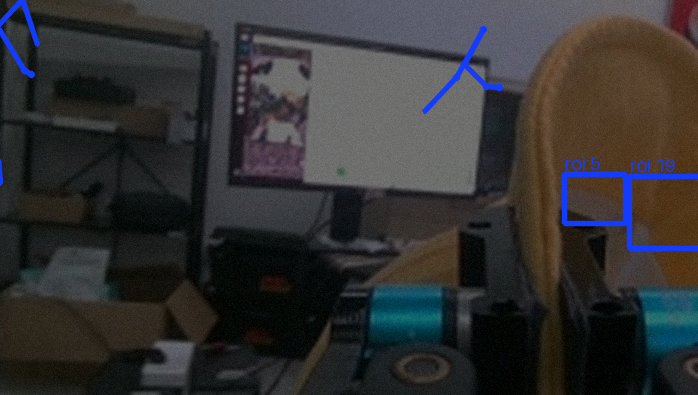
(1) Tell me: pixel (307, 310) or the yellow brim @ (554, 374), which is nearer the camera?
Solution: The yellow brim @ (554, 374).
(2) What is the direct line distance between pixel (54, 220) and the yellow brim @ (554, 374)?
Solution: 2.88 m.
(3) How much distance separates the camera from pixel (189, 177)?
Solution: 3.04 m.
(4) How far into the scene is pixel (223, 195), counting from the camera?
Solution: 3.00 m.
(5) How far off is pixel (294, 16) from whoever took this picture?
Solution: 3.02 m.
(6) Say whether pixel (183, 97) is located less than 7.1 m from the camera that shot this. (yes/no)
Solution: Yes.
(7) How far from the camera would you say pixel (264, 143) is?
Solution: 1.60 m.
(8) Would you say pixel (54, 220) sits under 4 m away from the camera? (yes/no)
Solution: Yes.
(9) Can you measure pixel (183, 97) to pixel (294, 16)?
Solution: 0.58 m.
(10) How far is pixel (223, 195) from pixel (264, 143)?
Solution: 1.44 m.
